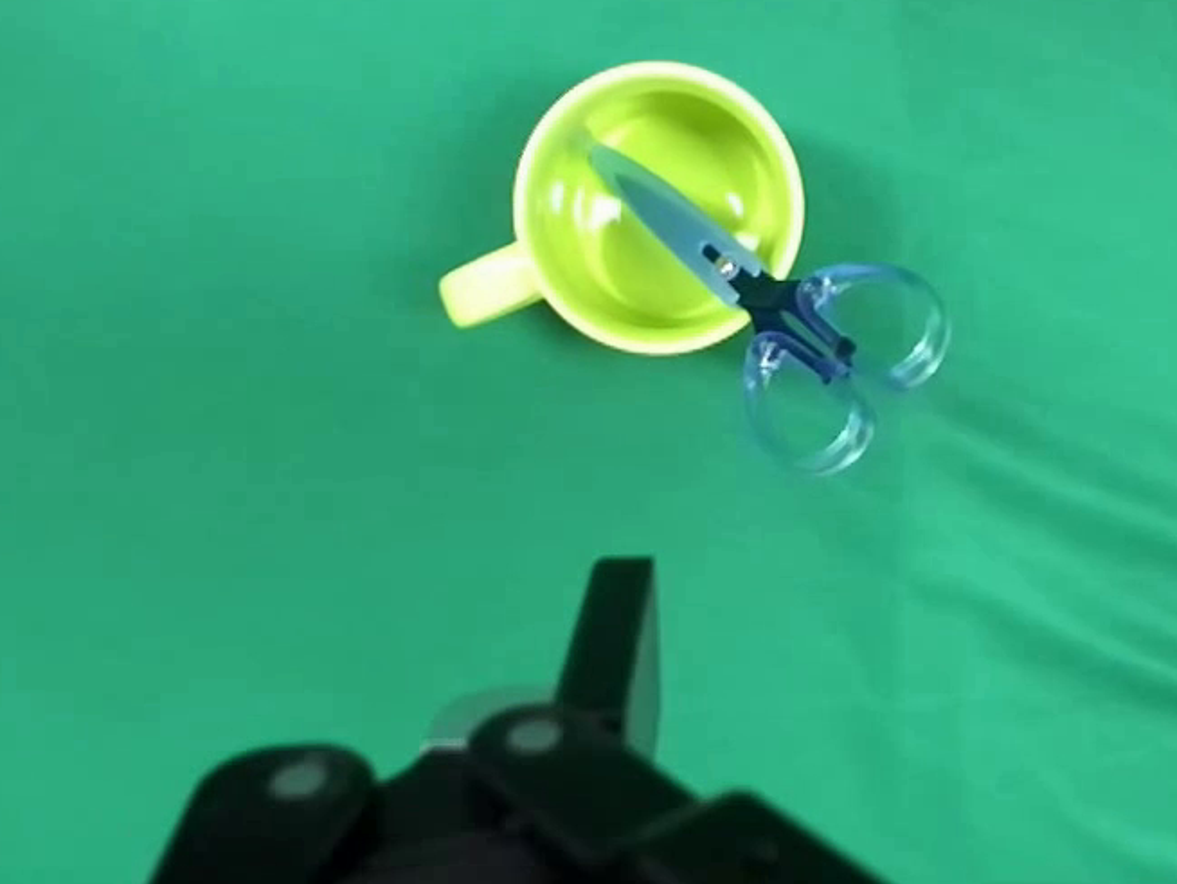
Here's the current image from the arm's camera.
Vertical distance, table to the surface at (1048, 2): 0 cm
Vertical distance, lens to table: 50 cm
